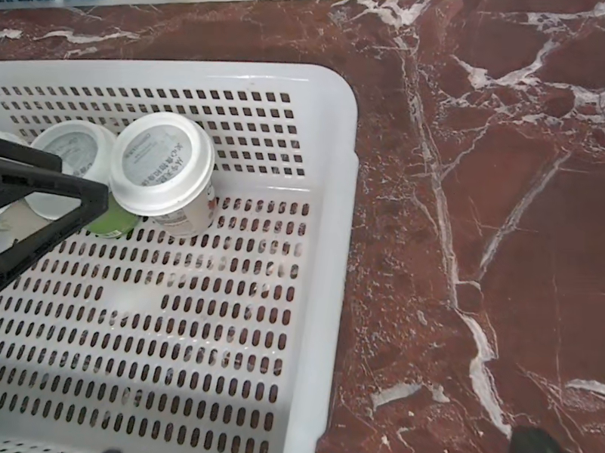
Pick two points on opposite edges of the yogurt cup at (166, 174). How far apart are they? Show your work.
Physical size ≈ 7.0 cm
Edges: (110, 177), (212, 173)
Size in pixels = √((212 − 110)² + (177 − 173)²) = 102 px
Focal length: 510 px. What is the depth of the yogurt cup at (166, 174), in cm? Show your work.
Distance = focal length × physical size ÷ size in pixels = 510 × 7.0 ÷ 102 = 35.0 cm
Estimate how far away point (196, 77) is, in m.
0.356
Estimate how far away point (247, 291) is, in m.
0.376
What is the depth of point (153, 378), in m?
0.359
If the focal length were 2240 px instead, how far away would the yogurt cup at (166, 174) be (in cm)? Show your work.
Distance = focal length × physical size ÷ size in pixels = 2240 × 7.0 ÷ 102 = 153.7 cm
